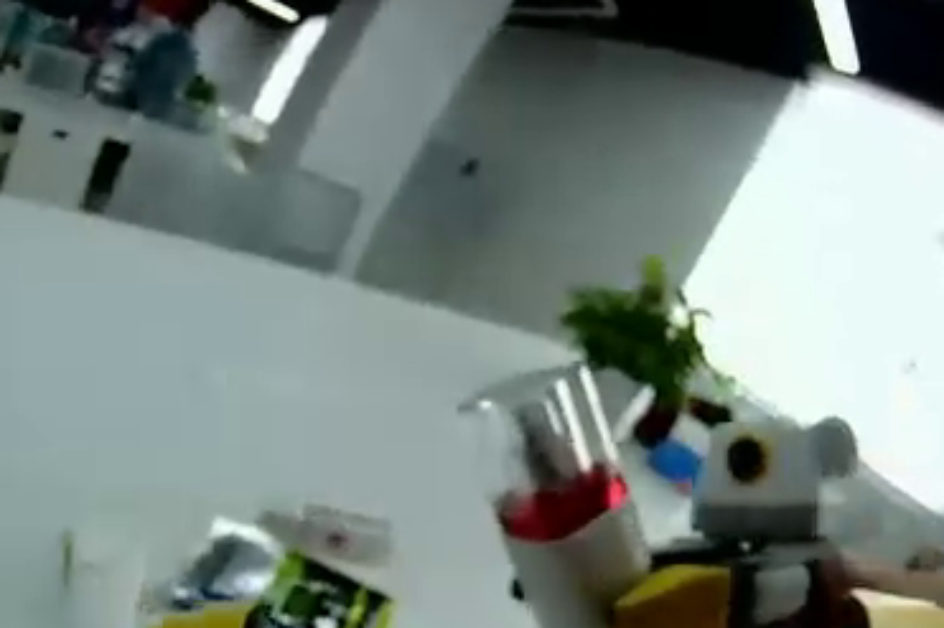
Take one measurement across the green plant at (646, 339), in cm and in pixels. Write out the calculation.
True size ~ 28.2 cm
Endpoints: (606, 288), (685, 387)
Size in the image = sqrt((685 - 606)**2 + (387 - 288)**2) = 127 px
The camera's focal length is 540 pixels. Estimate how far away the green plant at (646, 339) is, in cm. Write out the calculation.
Distance = focal length * true size / size in the image = 540 * 28.2 / 127 = 119.9 cm
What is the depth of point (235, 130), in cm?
351.4
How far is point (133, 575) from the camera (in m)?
0.259
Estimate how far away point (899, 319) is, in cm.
200.6
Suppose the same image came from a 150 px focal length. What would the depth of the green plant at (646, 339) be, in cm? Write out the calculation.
Distance = focal length * true size / size in the image = 150 * 28.2 / 127 = 33.3 cm
